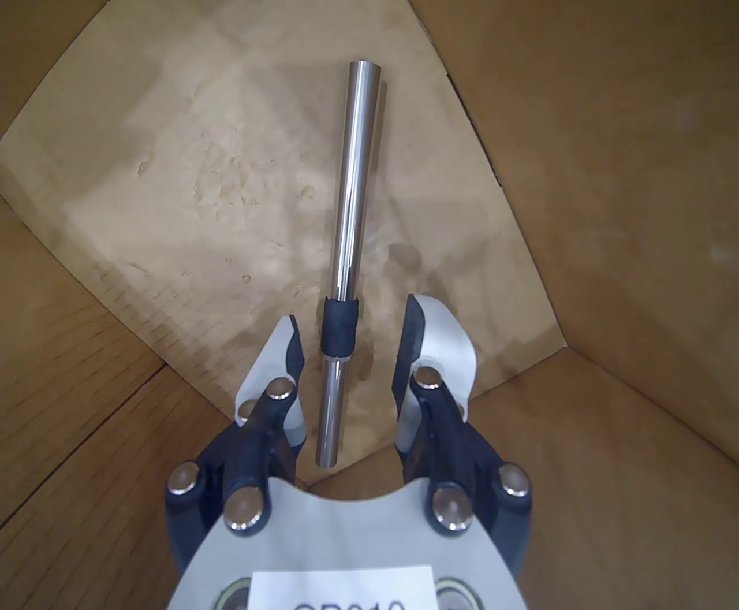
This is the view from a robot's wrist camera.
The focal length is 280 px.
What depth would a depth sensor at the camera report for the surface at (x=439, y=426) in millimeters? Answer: 75 mm.
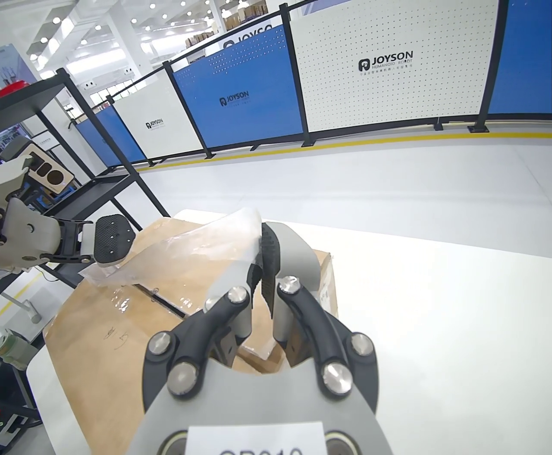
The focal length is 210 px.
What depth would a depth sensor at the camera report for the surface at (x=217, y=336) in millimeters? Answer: 72 mm.
